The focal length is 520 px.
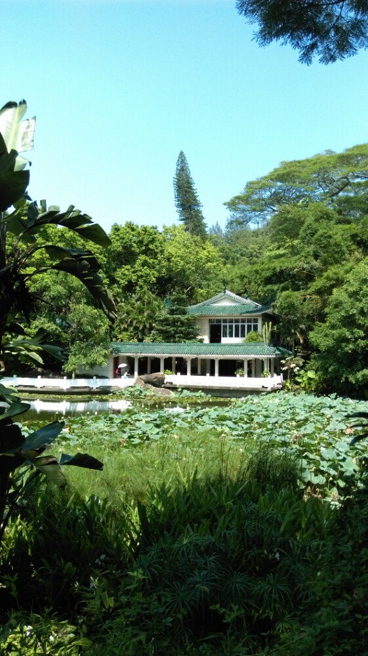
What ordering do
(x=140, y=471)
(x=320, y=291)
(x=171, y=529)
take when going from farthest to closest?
(x=320, y=291) > (x=140, y=471) > (x=171, y=529)

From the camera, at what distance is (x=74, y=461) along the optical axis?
2.70 metres

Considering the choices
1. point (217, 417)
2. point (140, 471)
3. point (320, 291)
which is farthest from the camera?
point (320, 291)

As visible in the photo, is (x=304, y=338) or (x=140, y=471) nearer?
(x=140, y=471)

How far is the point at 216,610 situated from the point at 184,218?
148 ft

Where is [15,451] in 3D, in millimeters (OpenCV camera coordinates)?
(-811, 595, 2500)

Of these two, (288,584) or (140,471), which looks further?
(140,471)

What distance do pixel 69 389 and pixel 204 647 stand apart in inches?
835

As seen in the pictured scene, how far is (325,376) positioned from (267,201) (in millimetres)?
15147

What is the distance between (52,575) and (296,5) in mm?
3985

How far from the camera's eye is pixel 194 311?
28.8 metres

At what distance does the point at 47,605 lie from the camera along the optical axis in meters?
2.69

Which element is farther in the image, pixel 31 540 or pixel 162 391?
pixel 162 391

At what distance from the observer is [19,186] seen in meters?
2.55

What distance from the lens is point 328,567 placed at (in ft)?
6.85

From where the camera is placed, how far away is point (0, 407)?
9.22ft

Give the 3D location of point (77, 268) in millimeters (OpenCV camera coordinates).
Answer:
(-640, -357, 3127)

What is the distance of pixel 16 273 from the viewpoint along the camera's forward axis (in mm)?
2773

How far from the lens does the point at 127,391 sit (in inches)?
857

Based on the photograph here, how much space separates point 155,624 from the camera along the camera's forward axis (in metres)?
2.15

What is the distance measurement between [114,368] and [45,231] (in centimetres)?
826

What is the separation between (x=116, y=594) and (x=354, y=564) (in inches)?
49.5

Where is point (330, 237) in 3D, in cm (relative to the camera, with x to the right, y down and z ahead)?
(618, -384, 2197)
